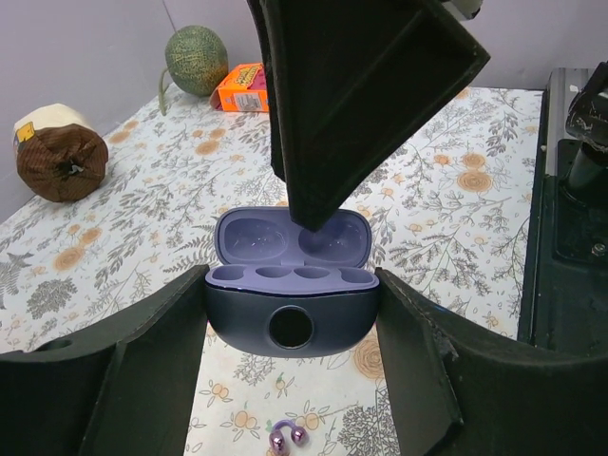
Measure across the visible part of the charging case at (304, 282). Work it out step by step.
Actual size ~ 5.9 cm
Endpoints: (206, 282), (378, 282)
Apparent size = 378 - 206 = 172 px
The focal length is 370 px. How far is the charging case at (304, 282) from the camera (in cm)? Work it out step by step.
Depth = focal length * actual size / apparent size = 370 * 5.9 / 172 = 12.7 cm
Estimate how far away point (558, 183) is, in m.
0.420
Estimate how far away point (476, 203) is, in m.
0.432
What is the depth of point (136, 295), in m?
0.427
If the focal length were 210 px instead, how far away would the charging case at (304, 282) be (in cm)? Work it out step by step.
Depth = focal length * actual size / apparent size = 210 * 5.9 / 172 = 7.2 cm
